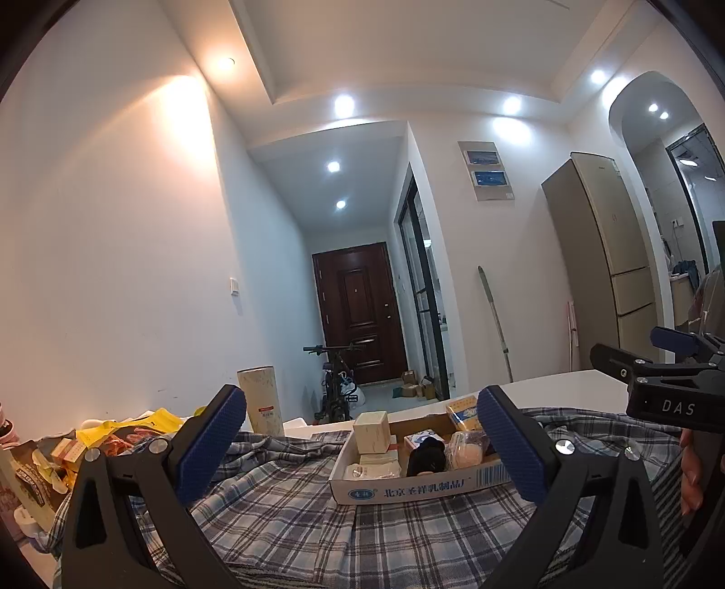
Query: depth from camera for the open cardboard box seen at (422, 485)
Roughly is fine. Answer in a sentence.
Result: The open cardboard box seen at (422, 485) has a depth from the camera of 259 millimetres.
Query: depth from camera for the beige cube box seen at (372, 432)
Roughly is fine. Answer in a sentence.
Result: The beige cube box seen at (372, 432) has a depth from the camera of 369 millimetres.
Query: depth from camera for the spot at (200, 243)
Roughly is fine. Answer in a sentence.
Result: The spot at (200, 243) has a depth from the camera of 1090 millimetres.
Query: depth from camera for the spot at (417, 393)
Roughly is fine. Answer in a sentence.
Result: The spot at (417, 393) has a depth from the camera of 3107 millimetres.
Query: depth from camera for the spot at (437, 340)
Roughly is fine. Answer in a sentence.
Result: The spot at (437, 340) has a depth from the camera of 2644 millimetres.
